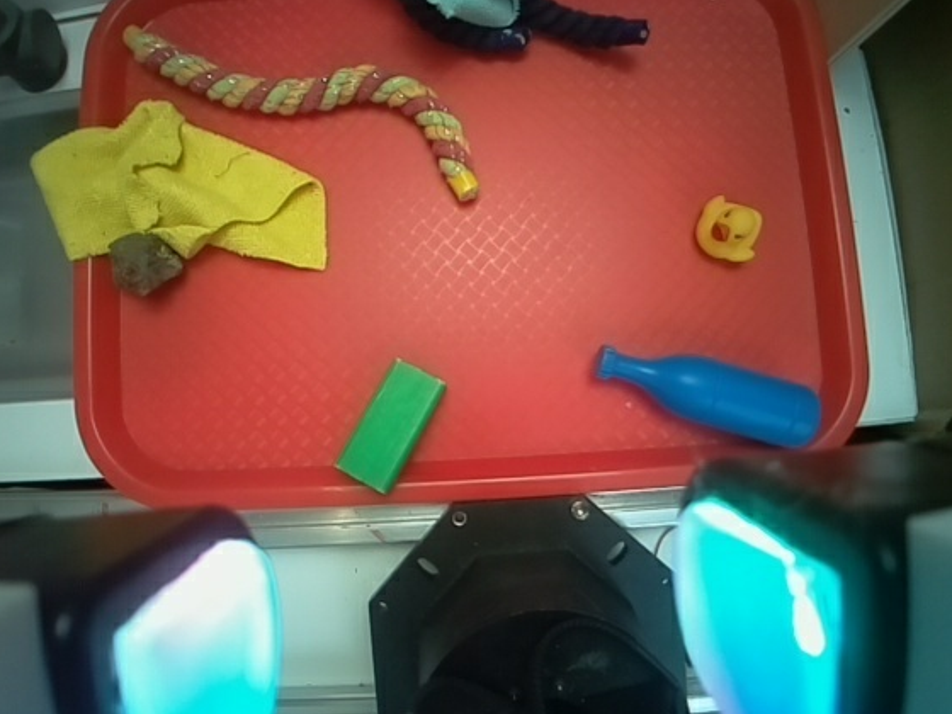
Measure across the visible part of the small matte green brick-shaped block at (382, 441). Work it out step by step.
Physical size ≈ 6.1 cm
Edges: (361, 481), (422, 369)
Size in the image = √((422 − 361)² + (481 − 369)²) = 128 px
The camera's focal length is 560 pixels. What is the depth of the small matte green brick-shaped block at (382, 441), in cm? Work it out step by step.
Distance = focal length × physical size ÷ size in the image = 560 × 6.1 ÷ 128 = 26.7 cm
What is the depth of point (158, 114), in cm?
29.2
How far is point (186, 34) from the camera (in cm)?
31.2
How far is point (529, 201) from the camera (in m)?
0.310
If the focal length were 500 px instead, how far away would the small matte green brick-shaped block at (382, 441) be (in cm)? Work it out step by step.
Distance = focal length × physical size ÷ size in the image = 500 × 6.1 ÷ 128 = 23.8 cm
